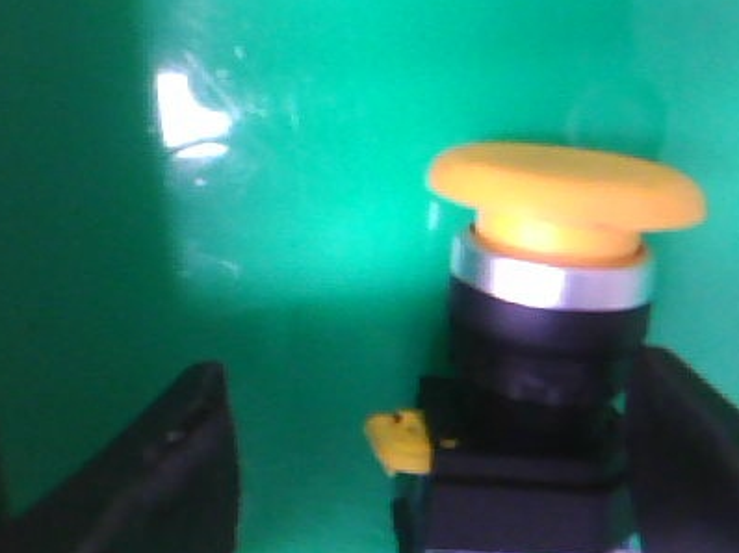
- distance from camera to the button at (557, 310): 11 cm.
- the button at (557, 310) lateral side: Right.
